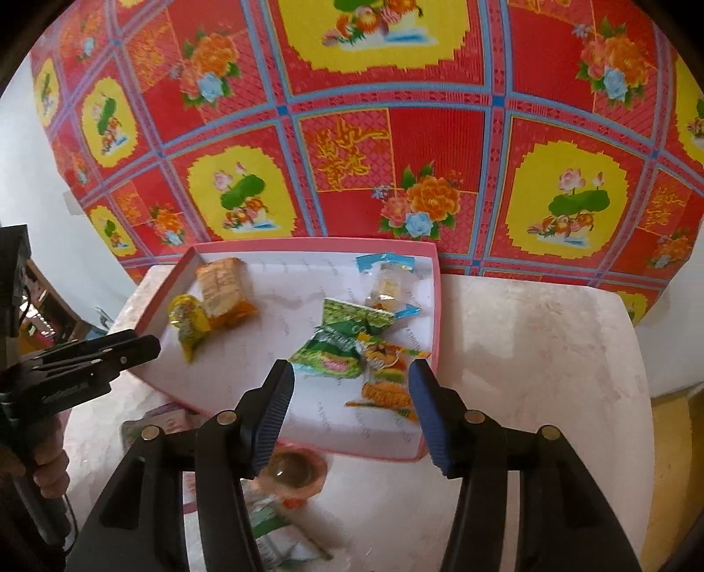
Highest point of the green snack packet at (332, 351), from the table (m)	0.03
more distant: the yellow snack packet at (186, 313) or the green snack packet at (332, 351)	yellow snack packet
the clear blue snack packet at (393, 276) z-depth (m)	0.21
